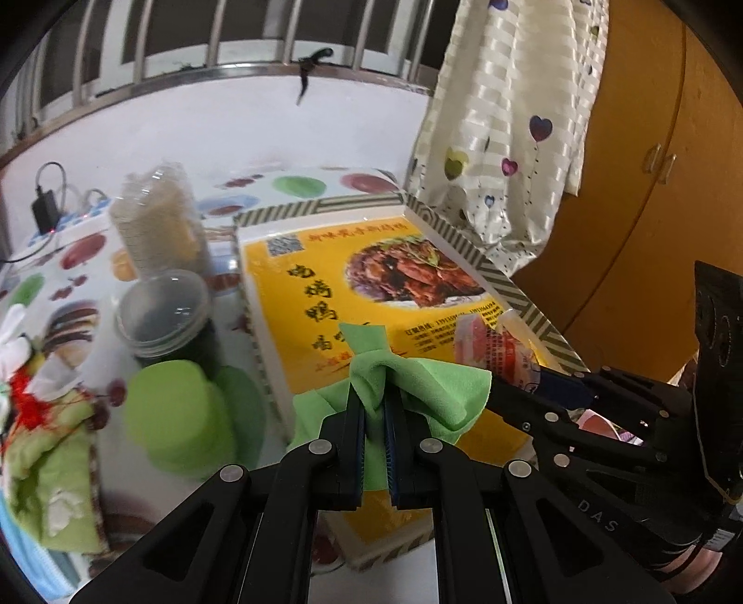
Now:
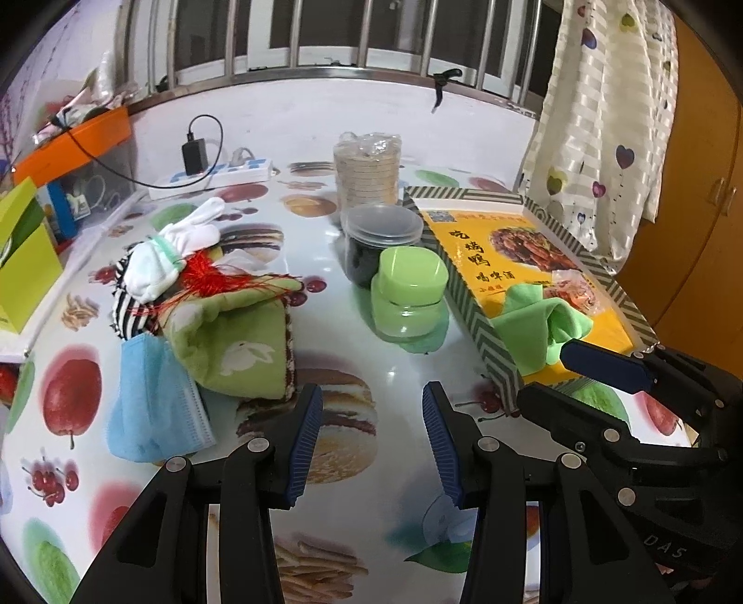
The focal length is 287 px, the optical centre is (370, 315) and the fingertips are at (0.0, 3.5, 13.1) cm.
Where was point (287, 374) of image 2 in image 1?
[97, 529]
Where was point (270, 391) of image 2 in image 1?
[91, 547]
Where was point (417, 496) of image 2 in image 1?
out of view
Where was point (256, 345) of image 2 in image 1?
[68, 495]
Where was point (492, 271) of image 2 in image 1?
[338, 328]
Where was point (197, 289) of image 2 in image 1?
[22, 420]
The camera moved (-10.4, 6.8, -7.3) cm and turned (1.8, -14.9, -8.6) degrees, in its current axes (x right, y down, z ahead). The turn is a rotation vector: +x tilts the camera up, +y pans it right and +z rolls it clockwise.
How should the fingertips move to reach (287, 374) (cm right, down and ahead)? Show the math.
In image 1: (97, 529)
Lens distortion: too large to triangulate
Depth by eye ~ 18.2 cm
Right of the camera ~ -5.5 cm
Down from the camera ~ 3.9 cm
From the fingertips = (right, down, depth) - fingertips = (-5.5, 3.9, 18.2) - (0.0, 3.5, 13.1) = (-5.5, 0.4, 5.1) cm
Between the fingers? no
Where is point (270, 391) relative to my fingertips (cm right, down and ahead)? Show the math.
In image 1: (91, 547)
Lens distortion: too large to triangulate
Depth by eye ~ 17.0 cm
Right of the camera ~ -6.3 cm
Down from the camera ~ 4.8 cm
From the fingertips = (right, down, depth) - fingertips = (-6.3, 4.8, 17.0) - (0.0, 3.5, 13.1) = (-6.3, 1.3, 3.9) cm
Between the fingers? no
